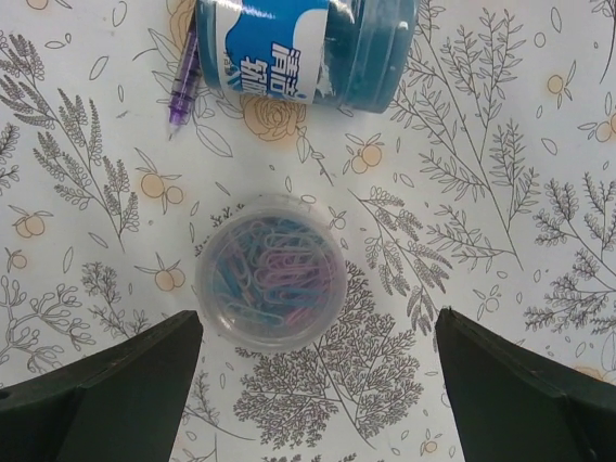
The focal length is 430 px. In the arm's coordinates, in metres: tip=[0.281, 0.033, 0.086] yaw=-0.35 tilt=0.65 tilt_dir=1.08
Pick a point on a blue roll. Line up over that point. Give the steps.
Blue roll: pixel (298, 48)
Where the gripper would land: (303, 269)
Offset right in the picture ~ -0.005 m
Offset up in the picture ~ 0.091 m
Picture right, in the arm's axes = (cos(yaw), sin(yaw)) = (cos(-0.35), sin(-0.35)) = (0.939, -0.343)
Picture up, in the arm's axes = (-sin(yaw), cos(yaw)) = (0.343, 0.939)
Move = offset right * picture right + offset up * picture up = -0.005 * (0.939, -0.343) + 0.091 * (0.343, 0.939) = (0.027, 0.087) m
New position = tip + move = (0.281, 0.033) + (0.027, 0.087) = (0.308, 0.120) m
Distance to move = sqrt(0.027**2 + 0.087**2) = 0.091 m
Lined up before moving (within 0.02 m)? 0.091 >= 0.02, so no
